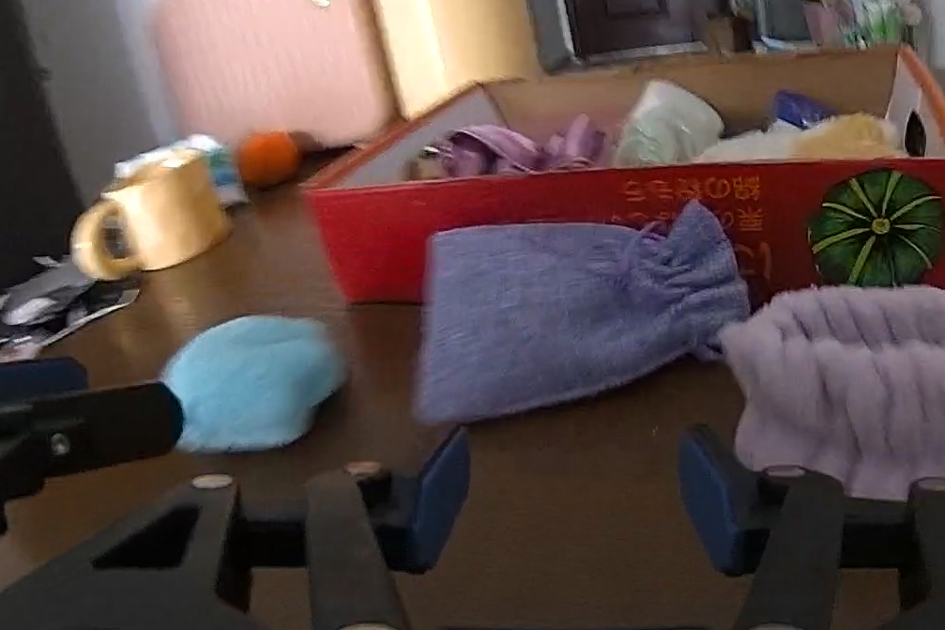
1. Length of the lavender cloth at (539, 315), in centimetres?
13.1 centimetres
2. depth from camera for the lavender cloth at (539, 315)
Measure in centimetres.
26.6 centimetres
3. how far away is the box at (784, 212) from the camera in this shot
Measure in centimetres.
27.8 centimetres
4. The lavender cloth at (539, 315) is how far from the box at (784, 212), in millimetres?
109 millimetres
